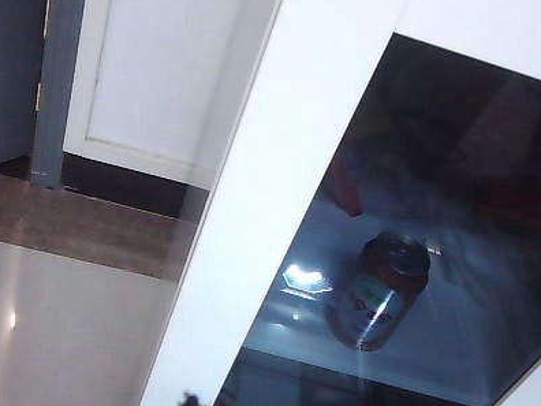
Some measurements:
**Question:** For this image, determine the depth of point (32,66). I need it in cm.
**Answer:** about 124.9 centimetres

**Question:** Give the 3D distance separating point (241,354) and point (399,352). I need it in cm.
**Answer:** about 16.0 centimetres

**Question:** Depth ordering question: point (216,2) in front of point (540,99) relative to the camera?
**Answer:** no

**Question:** What is the distance between point (540,99) and point (216,2), measured point to point? I need it in cm.
**Answer:** about 79.0 centimetres

**Question:** Distance, point (278,93) to point (500,338)? I need it in cm.
**Answer:** about 34.4 centimetres

**Question:** Between point (278,93) and point (500,338), which is further from where the shot was taken?
**Answer:** point (500,338)

